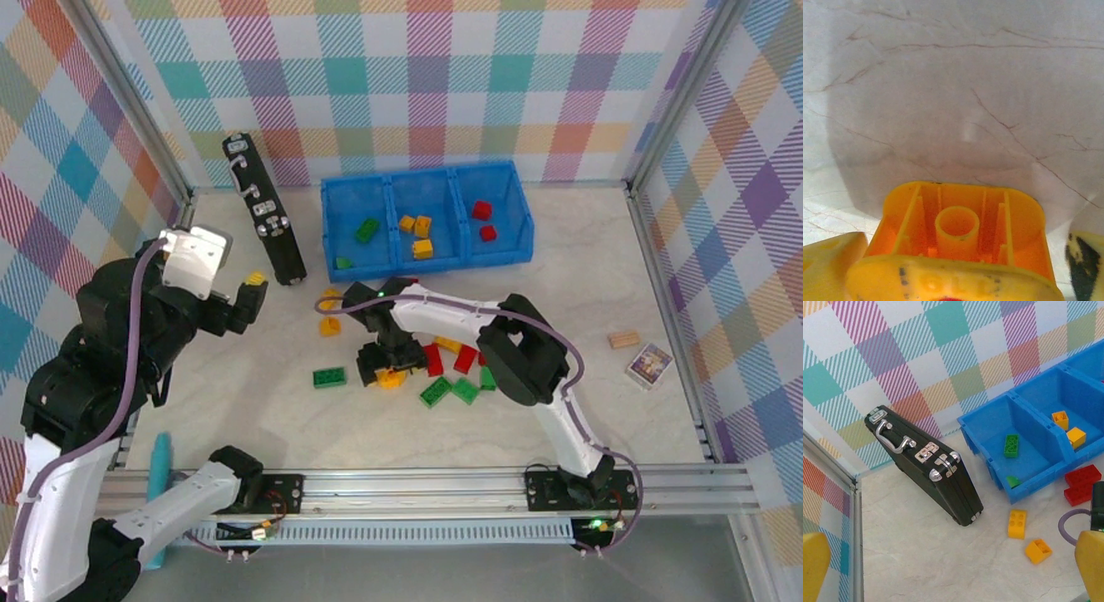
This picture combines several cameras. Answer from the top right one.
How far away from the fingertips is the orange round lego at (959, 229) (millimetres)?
around 16 millimetres

